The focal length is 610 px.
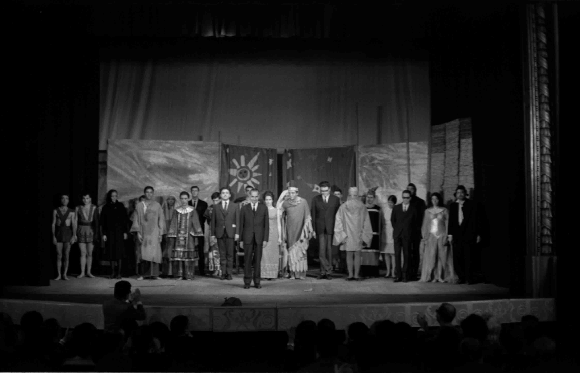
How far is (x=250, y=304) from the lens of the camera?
6.88 metres

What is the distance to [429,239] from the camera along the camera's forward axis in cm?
886

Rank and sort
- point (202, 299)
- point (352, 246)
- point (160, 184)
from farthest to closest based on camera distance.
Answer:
point (160, 184) → point (352, 246) → point (202, 299)

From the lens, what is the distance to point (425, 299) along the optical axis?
7254 mm

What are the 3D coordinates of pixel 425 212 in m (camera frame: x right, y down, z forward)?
(2.00, 0.38, 8.98)

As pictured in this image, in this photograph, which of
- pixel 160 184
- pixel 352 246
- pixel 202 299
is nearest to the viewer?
pixel 202 299

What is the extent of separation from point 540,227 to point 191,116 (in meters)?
6.61

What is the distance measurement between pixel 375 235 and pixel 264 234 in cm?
217

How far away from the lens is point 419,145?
10914mm

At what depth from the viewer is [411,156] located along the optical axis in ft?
35.9

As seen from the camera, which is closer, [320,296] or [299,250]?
[320,296]

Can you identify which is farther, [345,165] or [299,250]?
[345,165]

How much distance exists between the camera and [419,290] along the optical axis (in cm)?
802

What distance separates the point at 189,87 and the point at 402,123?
400 cm

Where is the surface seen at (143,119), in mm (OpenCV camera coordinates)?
(-2679, -1228, 11148)

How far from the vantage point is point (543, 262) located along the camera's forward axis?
692 centimetres

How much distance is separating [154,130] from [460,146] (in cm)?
544

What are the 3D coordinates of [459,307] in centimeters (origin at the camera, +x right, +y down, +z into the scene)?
(178, 127, 640)

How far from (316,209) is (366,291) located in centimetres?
199

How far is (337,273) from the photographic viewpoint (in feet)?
33.2

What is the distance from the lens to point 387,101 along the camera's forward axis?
11336 mm

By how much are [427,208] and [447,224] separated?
87 cm
